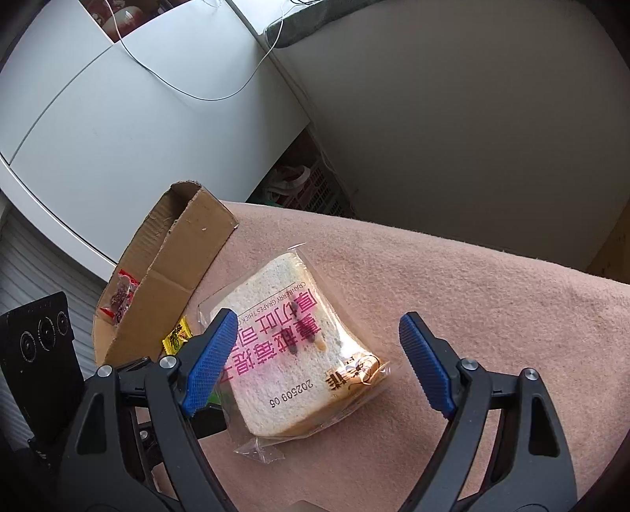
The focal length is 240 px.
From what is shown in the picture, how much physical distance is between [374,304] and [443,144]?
52.7cm

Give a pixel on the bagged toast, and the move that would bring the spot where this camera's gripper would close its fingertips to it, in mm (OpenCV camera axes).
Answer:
(299, 355), offset (-9, 16, -18)

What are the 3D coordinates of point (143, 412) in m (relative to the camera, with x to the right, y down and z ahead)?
(-0.204, 0.193, 0.181)

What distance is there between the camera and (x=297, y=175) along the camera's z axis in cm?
74.4

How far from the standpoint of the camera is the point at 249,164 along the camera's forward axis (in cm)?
56.4

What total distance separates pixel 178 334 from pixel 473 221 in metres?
0.787

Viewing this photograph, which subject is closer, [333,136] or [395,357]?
[395,357]

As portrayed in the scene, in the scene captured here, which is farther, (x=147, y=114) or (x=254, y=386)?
(x=147, y=114)

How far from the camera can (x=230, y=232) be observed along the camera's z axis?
26.7 cm

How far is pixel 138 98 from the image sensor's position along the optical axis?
31.1 centimetres

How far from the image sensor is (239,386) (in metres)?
0.115

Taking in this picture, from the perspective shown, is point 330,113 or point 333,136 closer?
point 330,113

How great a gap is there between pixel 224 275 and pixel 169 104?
0.411 metres

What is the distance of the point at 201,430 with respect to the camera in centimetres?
9.0

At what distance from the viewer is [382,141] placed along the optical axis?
600 millimetres

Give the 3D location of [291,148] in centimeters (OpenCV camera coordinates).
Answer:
(-8.4, -33.6, 76.1)

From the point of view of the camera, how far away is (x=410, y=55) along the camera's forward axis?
344mm

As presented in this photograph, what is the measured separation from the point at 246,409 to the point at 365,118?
64.5 centimetres
